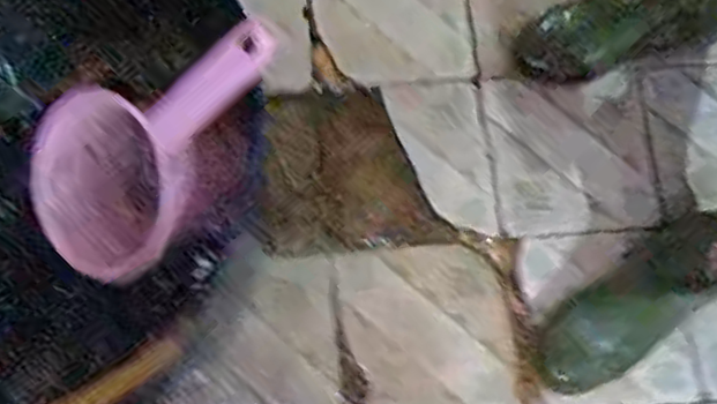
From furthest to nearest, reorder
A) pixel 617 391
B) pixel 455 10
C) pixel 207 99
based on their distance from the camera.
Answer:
pixel 455 10 > pixel 617 391 > pixel 207 99

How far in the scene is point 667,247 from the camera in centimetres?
84.7

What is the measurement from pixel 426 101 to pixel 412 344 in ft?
0.96

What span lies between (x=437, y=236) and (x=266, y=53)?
1.523 feet

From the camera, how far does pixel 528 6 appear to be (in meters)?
0.99

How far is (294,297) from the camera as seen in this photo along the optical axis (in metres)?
0.90

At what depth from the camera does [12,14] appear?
79.8 cm

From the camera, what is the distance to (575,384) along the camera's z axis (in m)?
0.86

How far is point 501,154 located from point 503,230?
3.68 inches

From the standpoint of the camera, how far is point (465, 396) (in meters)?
0.91

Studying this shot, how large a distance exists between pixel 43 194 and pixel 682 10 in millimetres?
766

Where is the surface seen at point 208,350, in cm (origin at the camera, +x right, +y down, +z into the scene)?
(-16.6, 16.4, 86.2)

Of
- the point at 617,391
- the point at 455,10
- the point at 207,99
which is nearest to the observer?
the point at 207,99

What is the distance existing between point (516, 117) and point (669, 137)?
185mm

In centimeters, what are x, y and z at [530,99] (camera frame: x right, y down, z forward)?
(20.8, -12.4, 96.6)

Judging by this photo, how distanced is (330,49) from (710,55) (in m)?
0.48

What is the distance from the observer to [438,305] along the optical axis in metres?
0.92

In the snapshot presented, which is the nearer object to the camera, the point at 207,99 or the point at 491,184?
the point at 207,99

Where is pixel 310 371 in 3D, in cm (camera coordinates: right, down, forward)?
(-5.6, 19.2, 89.3)

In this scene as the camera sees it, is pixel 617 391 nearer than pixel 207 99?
No

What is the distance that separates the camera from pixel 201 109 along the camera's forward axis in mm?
532

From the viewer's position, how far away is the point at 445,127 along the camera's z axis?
3.136 ft
